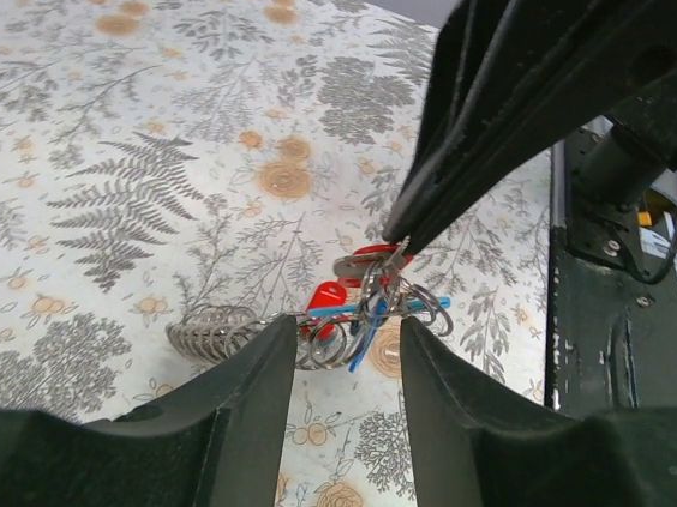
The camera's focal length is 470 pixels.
<question>Depth to the spot at pixel column 102, row 115, please.</question>
<answer>Along the camera's viewing axis, the spot at pixel column 102, row 115 is 0.40 m out.</answer>
<question>From the camera's point of view, is the spot at pixel column 131, row 195 more than 0.69 m away? Write 1 for yes and 0 for no.</question>
<answer>0</answer>
<question>The spot at pixel column 615, row 300 is how far from the camera?</question>
<answer>The camera's distance to the spot at pixel column 615, row 300 comes out to 0.37 m.</answer>
